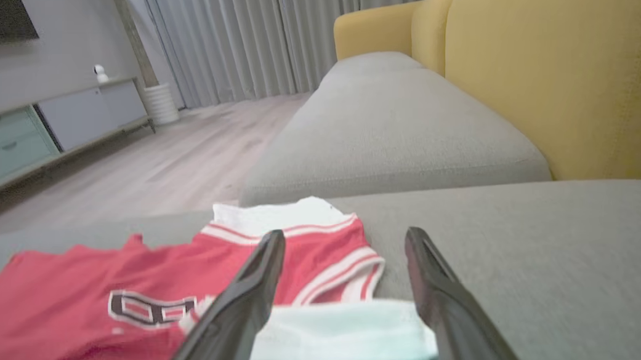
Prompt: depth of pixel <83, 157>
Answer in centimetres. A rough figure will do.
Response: 255

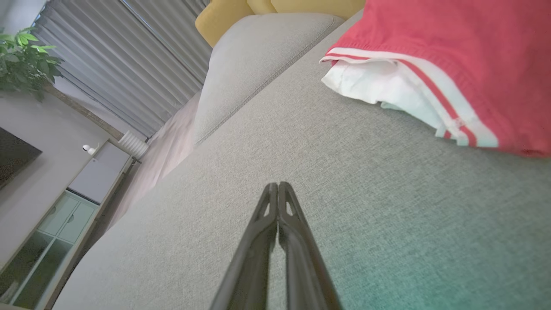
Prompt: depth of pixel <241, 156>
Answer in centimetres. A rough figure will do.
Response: 26

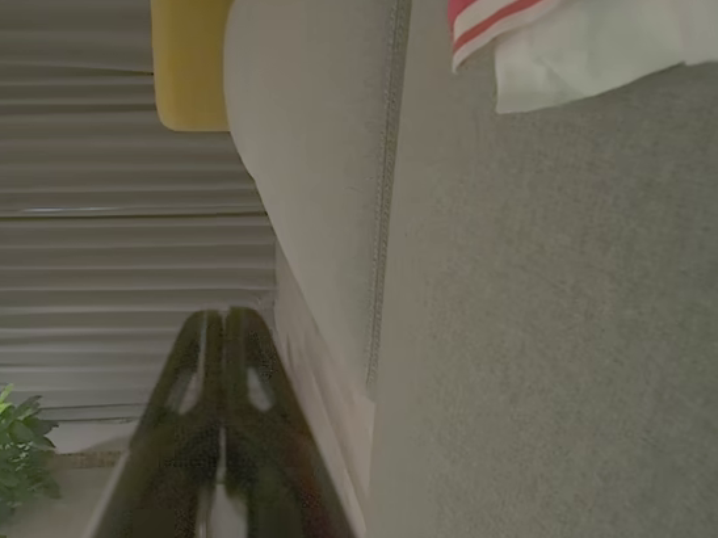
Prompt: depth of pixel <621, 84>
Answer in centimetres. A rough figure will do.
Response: 18

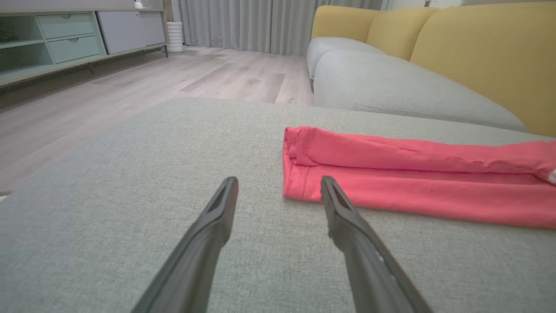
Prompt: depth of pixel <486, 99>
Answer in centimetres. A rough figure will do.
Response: 67

